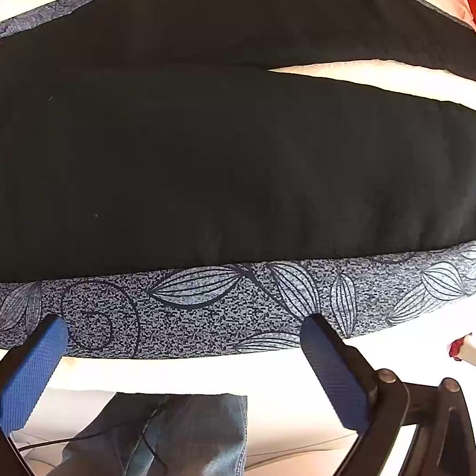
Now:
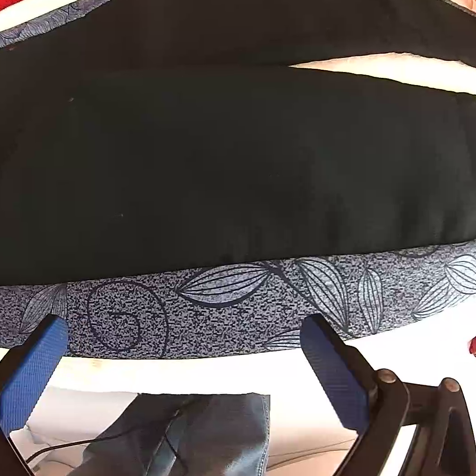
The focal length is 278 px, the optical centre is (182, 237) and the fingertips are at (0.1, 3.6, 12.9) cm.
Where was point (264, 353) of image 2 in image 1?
[235, 355]
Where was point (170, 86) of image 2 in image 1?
[151, 86]
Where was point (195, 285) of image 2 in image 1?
[167, 286]
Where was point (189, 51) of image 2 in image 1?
[172, 52]
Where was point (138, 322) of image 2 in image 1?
[111, 322]
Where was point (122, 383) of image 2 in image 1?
[95, 382]
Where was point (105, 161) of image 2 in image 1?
[83, 160]
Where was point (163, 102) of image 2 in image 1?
[142, 102]
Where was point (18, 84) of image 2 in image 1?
[2, 79]
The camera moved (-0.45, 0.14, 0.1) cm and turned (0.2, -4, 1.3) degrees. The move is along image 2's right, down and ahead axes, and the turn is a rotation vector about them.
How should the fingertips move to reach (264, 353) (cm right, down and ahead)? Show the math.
In image 1: (235, 355)
Lens distortion: too large to triangulate
Depth by eye ≈ 14.7 cm
Right of the camera ≈ 4.8 cm
Down from the camera ≈ 6.7 cm
From the fingertips = (right, down, depth) - fingertips = (4.8, 6.7, 14.7) - (0.1, 3.6, 12.9) = (4.7, 3.1, 1.8) cm
Between the fingers? no
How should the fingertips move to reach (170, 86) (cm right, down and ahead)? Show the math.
In image 1: (151, 86)
Lens distortion: too large to triangulate
Depth by eye ≈ 14.2 cm
Right of the camera ≈ -0.7 cm
Down from the camera ≈ -8.6 cm
From the fingertips = (right, down, depth) - fingertips = (-0.7, -8.6, 14.2) - (0.1, 3.6, 12.9) = (-0.8, -12.2, 1.3) cm
Between the fingers? no
